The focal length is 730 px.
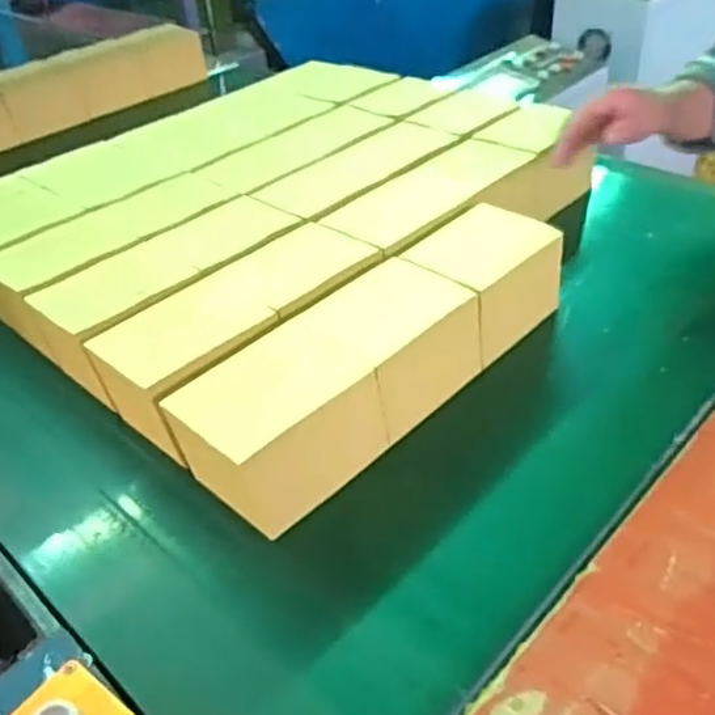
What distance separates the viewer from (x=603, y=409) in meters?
0.758

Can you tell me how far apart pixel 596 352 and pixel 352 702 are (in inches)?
18.87

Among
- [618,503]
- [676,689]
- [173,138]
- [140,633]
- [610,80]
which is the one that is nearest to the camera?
[676,689]

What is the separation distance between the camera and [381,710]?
0.540 m

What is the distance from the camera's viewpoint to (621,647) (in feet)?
1.853

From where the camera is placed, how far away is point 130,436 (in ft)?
2.572

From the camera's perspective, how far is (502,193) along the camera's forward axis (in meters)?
0.978

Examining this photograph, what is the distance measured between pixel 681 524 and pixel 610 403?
0.153 metres

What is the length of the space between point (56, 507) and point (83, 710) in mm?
284

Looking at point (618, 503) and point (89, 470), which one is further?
point (89, 470)

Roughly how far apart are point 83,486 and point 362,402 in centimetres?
29.8

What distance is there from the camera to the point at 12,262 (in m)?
0.873

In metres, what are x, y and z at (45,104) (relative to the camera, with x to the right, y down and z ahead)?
(-0.625, -0.507, 1.458)

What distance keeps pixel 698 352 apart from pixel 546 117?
0.416 meters

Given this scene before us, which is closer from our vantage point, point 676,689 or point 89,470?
point 676,689

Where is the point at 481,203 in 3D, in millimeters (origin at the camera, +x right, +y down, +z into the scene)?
(155, -192, 912)

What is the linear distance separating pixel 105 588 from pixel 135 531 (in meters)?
0.066

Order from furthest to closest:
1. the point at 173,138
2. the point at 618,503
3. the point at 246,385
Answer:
1. the point at 173,138
2. the point at 246,385
3. the point at 618,503

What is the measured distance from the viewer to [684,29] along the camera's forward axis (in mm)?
2136

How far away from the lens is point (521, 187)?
101.1 cm

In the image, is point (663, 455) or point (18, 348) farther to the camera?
point (18, 348)

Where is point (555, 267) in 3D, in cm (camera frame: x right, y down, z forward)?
(23.2, -10.5, 85.2)

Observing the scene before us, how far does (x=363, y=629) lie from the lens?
0.586 m
